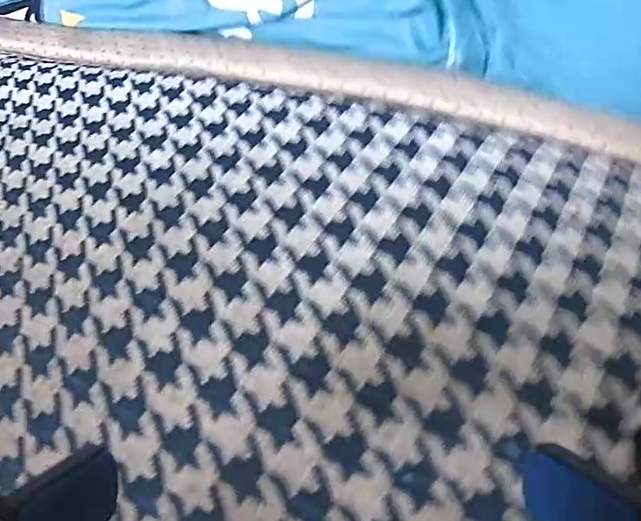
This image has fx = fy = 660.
Q: I want to know how far the surface at <293, 165> is from the camera. In meters, please.
A: 0.318
Q: From the camera, how far is the surface at <149, 479> in meters?
A: 0.206
Q: the surface at <548, 369> further from lens than the surface at <338, 123>
Answer yes or no.
A: No
Q: Is it the case that the surface at <45, 505> is closer to the camera than the surface at <175, 341>? Answer yes or no.
A: Yes
Q: Give me the depth of the surface at <447, 81>. In meters, please.
A: 0.347
